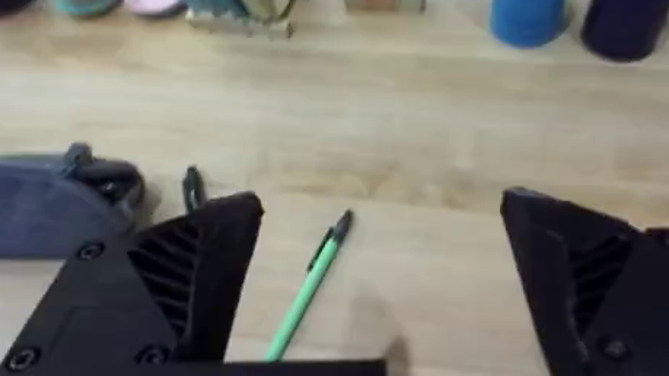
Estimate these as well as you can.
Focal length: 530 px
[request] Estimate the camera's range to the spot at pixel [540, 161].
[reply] 18.6 inches
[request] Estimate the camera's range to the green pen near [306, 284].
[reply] 17.4 inches
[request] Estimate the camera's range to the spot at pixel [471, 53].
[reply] 21.6 inches
